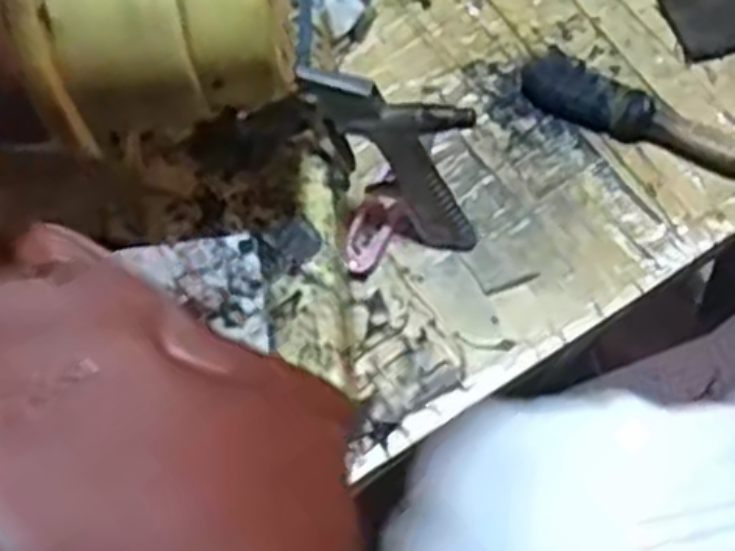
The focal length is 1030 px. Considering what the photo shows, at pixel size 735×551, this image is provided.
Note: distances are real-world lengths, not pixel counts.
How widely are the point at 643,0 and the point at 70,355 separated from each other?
417 mm

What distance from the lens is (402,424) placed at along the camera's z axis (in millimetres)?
497

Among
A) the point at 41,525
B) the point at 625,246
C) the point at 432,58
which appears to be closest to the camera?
the point at 41,525

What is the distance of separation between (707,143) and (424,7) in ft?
0.63

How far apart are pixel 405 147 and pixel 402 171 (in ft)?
0.05

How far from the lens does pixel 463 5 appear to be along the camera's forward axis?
0.61 metres

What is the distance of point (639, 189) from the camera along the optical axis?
540mm

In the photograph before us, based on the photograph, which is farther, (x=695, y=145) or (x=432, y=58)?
(x=432, y=58)

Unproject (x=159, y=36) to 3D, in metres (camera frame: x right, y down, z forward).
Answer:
(-0.071, -0.085, 0.385)

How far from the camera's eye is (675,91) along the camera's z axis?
0.57m

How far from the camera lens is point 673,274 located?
0.52 m

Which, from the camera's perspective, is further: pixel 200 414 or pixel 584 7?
pixel 584 7

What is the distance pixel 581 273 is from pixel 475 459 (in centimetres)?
27.1

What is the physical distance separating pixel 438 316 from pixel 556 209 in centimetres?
8.7

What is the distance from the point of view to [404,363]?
512mm

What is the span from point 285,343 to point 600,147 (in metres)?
0.21

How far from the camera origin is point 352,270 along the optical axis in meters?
0.53

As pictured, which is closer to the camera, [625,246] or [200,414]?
[200,414]

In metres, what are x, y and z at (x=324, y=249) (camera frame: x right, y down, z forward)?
(-0.017, -0.012, 0.481)

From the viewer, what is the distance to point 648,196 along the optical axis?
0.54 metres

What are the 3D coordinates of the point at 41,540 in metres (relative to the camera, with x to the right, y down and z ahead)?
(-0.081, 0.067, 0.287)

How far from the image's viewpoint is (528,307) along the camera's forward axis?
51.5cm

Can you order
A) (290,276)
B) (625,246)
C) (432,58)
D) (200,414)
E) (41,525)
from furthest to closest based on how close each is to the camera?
(432,58)
(625,246)
(290,276)
(200,414)
(41,525)
